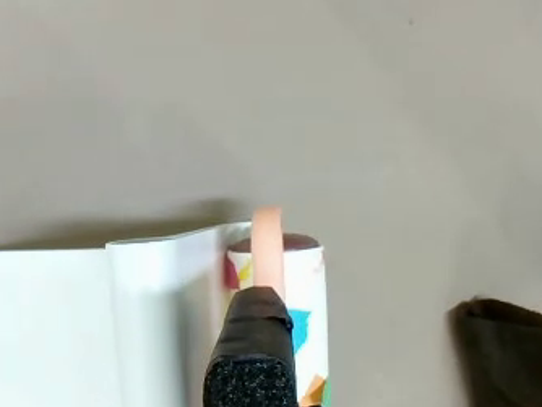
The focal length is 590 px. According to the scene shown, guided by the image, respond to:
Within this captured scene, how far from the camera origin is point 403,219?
344 mm

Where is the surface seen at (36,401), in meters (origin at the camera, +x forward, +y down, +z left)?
(0.221, 0.082, 0.097)

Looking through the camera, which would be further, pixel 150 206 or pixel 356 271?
pixel 356 271

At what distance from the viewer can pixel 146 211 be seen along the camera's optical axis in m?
0.274

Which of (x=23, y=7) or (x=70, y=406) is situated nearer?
(x=70, y=406)

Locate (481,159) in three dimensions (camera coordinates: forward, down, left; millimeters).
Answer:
(376, -31, -140)

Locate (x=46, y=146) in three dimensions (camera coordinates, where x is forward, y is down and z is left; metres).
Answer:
(0.251, -0.027, 0.100)

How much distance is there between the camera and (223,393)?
0.114m

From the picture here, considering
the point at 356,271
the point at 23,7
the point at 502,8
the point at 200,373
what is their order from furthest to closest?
the point at 502,8
the point at 356,271
the point at 23,7
the point at 200,373

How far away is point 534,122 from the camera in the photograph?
0.405 meters

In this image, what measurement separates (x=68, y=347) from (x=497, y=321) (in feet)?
0.890

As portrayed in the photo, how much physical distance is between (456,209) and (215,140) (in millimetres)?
168

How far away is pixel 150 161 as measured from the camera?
27.4 cm

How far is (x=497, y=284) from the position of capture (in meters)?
0.384

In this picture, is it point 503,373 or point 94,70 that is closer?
point 94,70

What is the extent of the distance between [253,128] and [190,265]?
121 mm

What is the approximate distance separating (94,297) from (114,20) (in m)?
0.137

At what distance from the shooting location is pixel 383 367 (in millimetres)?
339

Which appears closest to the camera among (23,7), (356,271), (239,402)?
(239,402)

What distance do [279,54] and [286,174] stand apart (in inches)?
2.52

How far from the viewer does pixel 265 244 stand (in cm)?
21.3

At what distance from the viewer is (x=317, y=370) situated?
0.254 m

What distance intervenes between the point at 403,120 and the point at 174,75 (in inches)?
5.57
